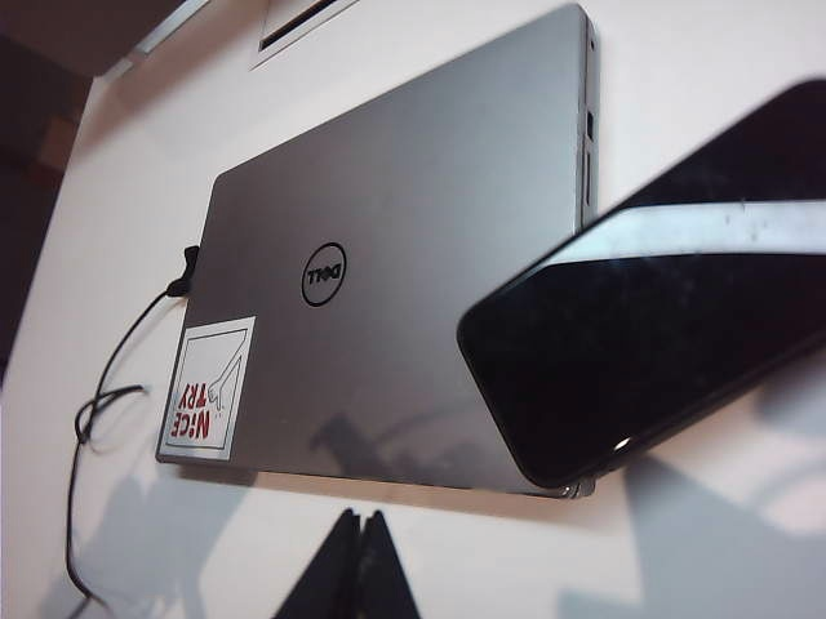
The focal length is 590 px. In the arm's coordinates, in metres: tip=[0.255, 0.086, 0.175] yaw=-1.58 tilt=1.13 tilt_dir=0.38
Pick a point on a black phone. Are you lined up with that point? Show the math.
Black phone: pixel (689, 290)
Where the gripper would land if it went straight down: (673, 569)
Offset right in the image ≈ 0.027 m
Offset up in the image ≈ 0.086 m
Image right, in the arm's axes = (cos(yaw), sin(yaw)) = (cos(-1.58), sin(-1.58)) = (-0.009, -1.000)
Image up, in the arm's axes = (-sin(yaw), cos(yaw)) = (1.000, -0.009)
Move = offset right × image right + offset up × image up = 0.027 × (-0.009, -1.000) + 0.086 × (1.000, -0.009) = (0.086, -0.028) m
Target = tip + move = (0.255, 0.086) + (0.086, -0.028) = (0.341, 0.058) m
Distance to move = √(0.086² + (-0.028)²) = 0.090 m
Lined up (within 0.02 m)? 0.090 ≥ 0.02, so no
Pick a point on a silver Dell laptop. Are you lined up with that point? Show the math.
Silver Dell laptop: pixel (351, 244)
Where the gripper would land if it went straight down: (673, 569)
Offset right in the image ≈ -0.146 m
Offset up in the image ≈ 0.171 m
Image right, in the arm's axes = (cos(yaw), sin(yaw)) = (cos(-1.58), sin(-1.58)) = (-0.009, -1.000)
Image up, in the arm's axes = (-sin(yaw), cos(yaw)) = (1.000, -0.009)
Move = offset right × image right + offset up × image up = -0.146 × (-0.009, -1.000) + 0.171 × (1.000, -0.009) = (0.172, 0.144) m
Target = tip + move = (0.255, 0.086) + (0.172, 0.144) = (0.427, 0.230) m
Distance to move = √(0.172² + 0.144²) = 0.224 m
Lined up (within 0.02 m)? 0.224 ≥ 0.02, so no
